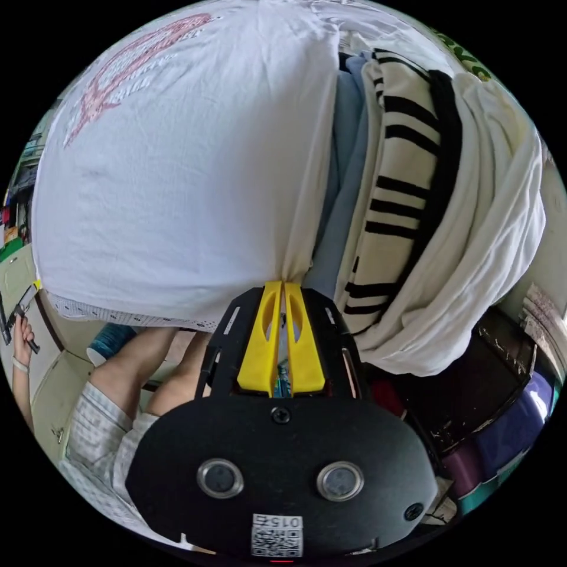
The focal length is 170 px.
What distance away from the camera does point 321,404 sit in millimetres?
47

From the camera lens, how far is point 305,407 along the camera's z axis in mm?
47

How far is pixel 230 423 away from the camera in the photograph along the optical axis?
0.04 metres

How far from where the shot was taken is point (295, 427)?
4.1cm

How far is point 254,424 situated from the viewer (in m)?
0.04
